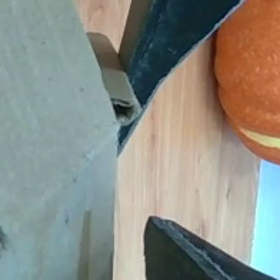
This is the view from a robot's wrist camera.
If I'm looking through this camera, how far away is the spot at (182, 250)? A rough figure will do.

That's 0.12 m.

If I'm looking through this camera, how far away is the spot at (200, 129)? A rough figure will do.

That's 0.57 m.

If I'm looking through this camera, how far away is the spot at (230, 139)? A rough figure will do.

That's 0.63 m.

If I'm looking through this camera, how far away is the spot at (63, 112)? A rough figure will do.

That's 0.10 m.

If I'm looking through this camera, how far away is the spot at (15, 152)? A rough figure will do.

That's 0.09 m.

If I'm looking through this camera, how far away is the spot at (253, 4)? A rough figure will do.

That's 0.51 m.

